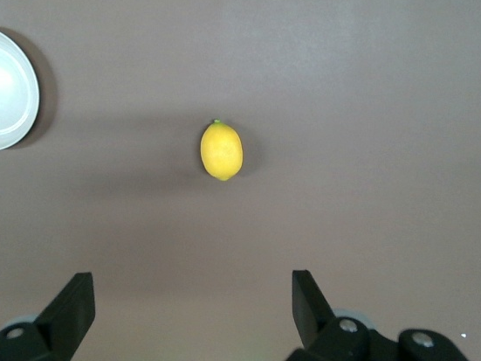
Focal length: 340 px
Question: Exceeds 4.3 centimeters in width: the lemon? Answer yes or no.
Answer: yes

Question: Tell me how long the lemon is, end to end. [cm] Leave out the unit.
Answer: 8.6

